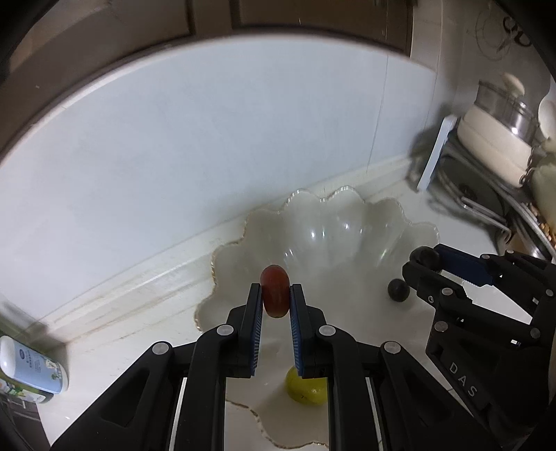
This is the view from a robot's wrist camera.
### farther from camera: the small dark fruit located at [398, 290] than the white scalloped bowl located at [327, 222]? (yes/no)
No.

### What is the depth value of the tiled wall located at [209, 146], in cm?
It's about 16.8 centimetres away.

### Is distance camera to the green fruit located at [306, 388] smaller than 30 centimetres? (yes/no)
Yes.

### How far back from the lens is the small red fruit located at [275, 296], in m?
I'd estimate 0.118 metres.

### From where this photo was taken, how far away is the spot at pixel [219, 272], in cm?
It's about 19.7 centimetres away.

